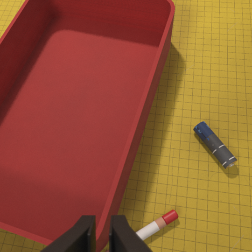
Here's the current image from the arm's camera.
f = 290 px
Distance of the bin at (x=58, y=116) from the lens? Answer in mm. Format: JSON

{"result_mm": 318}

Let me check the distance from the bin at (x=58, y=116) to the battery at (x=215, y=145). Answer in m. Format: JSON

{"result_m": 0.169}

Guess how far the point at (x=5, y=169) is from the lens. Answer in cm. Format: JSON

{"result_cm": 29.2}

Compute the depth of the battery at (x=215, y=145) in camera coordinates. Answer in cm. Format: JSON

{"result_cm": 28.3}

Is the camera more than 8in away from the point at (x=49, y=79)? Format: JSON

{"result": true}

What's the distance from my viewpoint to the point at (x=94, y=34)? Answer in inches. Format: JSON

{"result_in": 14.6}

